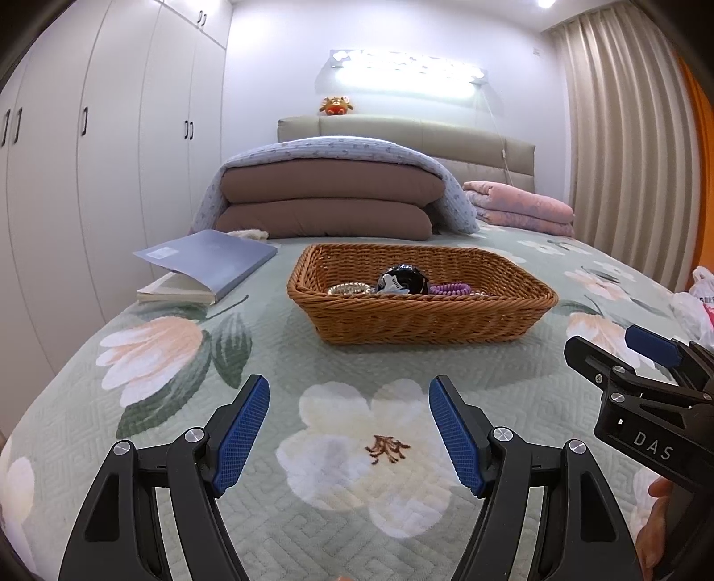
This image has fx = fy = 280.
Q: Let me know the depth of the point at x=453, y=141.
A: From the viewpoint of this photo, the point at x=453, y=141 is 1547 millimeters away.
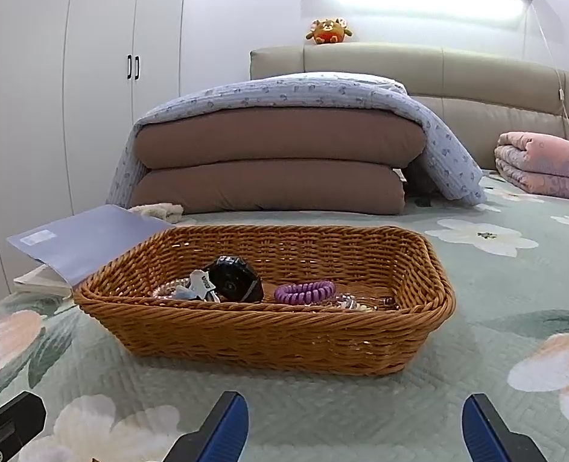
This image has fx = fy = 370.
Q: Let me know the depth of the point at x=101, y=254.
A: From the viewpoint of this photo, the point at x=101, y=254 is 501 millimeters away.
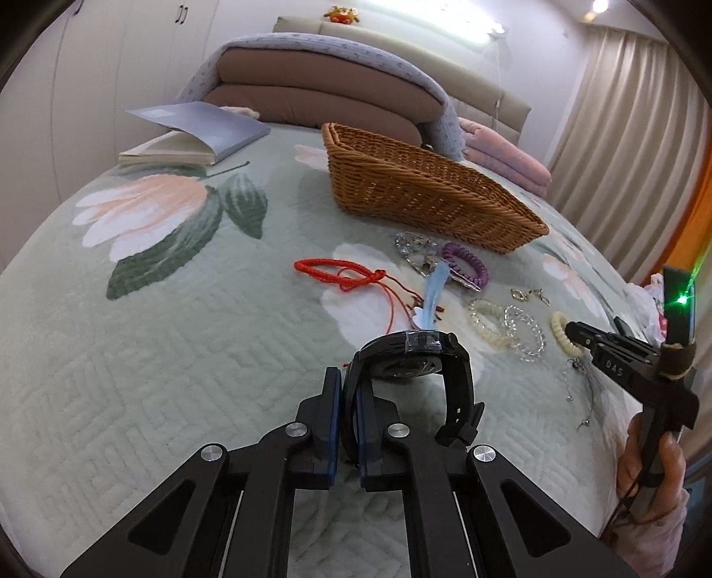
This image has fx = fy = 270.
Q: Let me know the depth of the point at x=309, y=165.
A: From the viewpoint of this photo, the point at x=309, y=165 is 351 millimeters away.
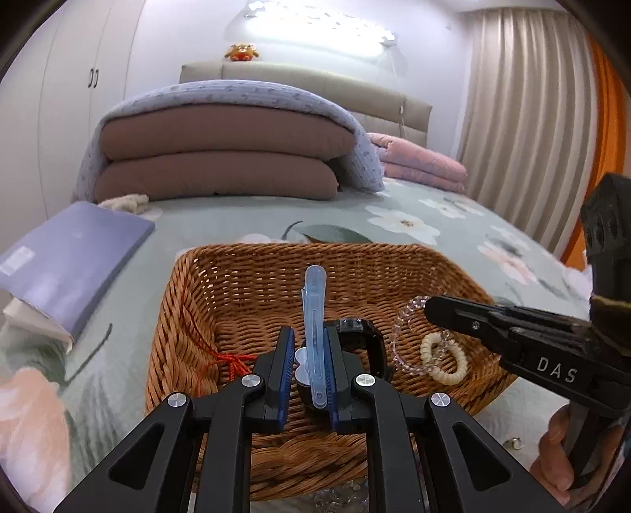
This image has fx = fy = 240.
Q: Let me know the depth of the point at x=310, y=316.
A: From the viewpoint of this photo, the point at x=310, y=316 is 130 millimeters away.
